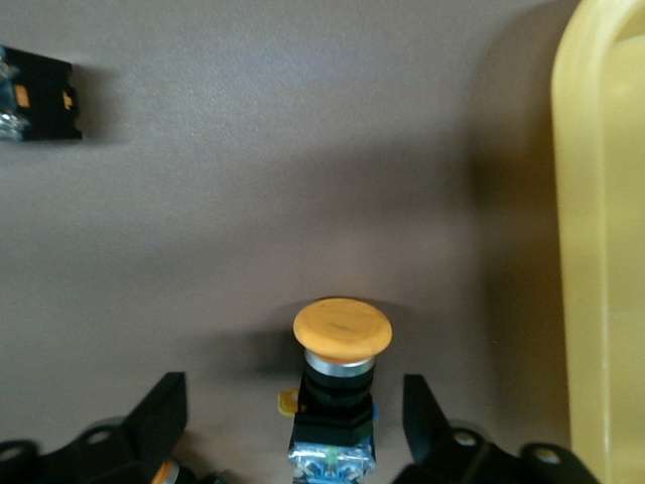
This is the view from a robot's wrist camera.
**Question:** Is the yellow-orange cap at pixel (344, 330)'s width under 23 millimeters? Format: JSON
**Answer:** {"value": false}

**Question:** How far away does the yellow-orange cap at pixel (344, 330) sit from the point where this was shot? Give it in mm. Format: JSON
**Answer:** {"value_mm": 151}

